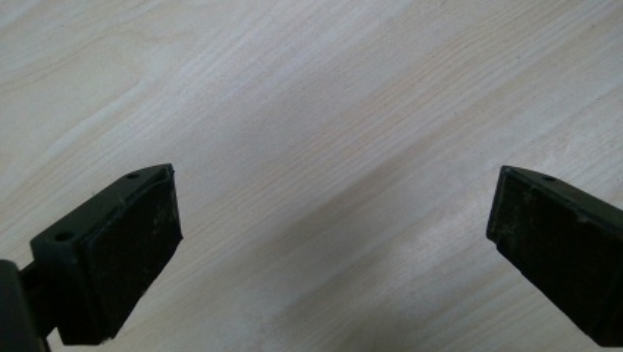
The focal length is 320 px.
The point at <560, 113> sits 0.140 meters from the camera.
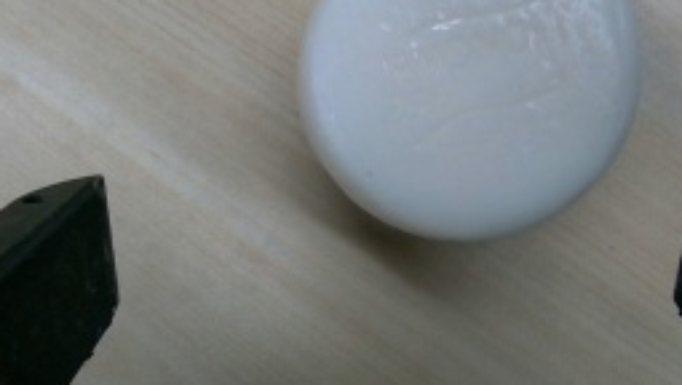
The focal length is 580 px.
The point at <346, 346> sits 0.149 meters from the camera.
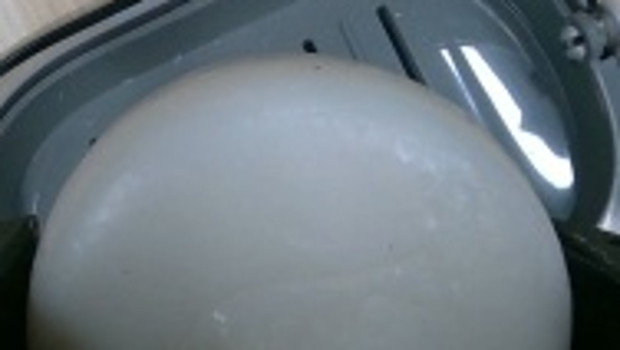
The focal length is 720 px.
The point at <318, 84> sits 0.076 meters from the camera.
